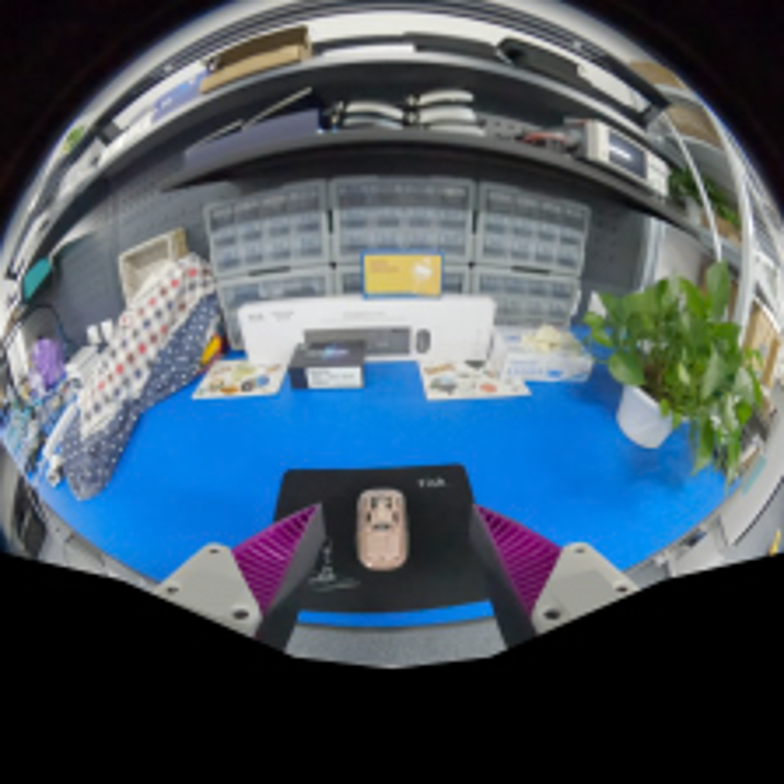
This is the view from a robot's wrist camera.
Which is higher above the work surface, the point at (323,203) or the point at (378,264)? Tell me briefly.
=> The point at (323,203) is higher.
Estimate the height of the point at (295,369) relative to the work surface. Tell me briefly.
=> Its height is 4.9 centimetres.
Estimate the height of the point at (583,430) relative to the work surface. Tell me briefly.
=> Its height is 0.0 centimetres.
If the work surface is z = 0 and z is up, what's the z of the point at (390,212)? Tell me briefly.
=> Its height is 31.3 centimetres.
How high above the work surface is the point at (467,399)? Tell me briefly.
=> Its height is 0.0 centimetres.
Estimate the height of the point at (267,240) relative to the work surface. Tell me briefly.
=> Its height is 27.7 centimetres.
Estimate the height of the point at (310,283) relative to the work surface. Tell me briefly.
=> Its height is 16.9 centimetres.
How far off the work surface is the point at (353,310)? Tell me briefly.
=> It's 12.3 centimetres up.
